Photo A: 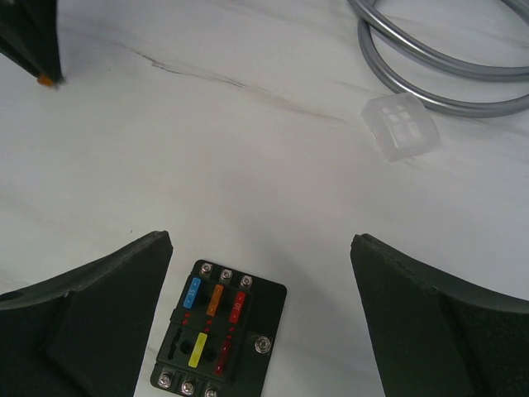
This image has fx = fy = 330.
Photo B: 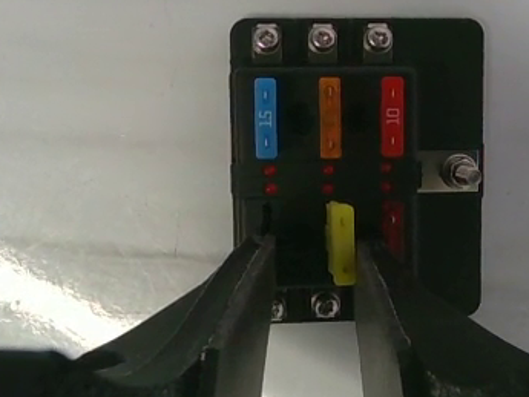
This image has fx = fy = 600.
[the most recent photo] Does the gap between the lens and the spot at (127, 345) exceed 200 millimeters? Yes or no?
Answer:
no
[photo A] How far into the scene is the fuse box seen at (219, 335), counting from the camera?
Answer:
~202 millimeters
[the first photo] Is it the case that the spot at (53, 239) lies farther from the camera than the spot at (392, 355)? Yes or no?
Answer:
yes
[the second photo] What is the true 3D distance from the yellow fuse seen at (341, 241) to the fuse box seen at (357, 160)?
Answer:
~20 millimeters
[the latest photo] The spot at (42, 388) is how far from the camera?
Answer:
~35 millimeters
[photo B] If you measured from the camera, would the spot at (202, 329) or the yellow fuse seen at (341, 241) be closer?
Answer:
the spot at (202, 329)
